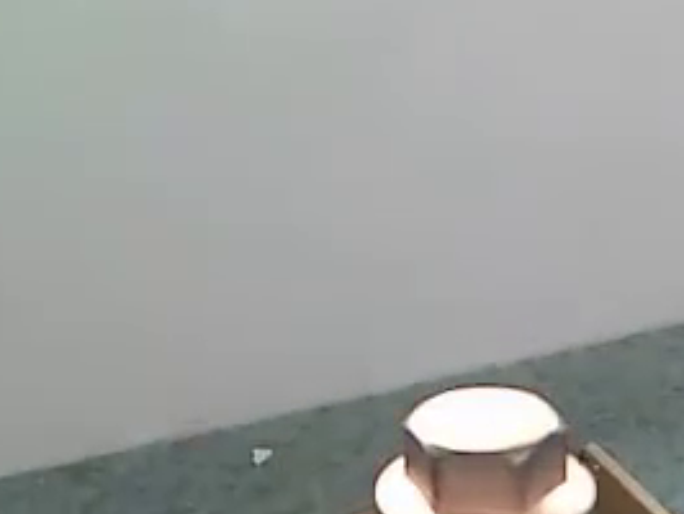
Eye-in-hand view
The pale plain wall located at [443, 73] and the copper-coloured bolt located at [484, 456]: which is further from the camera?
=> The pale plain wall
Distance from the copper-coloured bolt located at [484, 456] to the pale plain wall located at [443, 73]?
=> 39.7 centimeters
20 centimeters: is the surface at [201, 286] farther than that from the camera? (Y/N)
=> Y
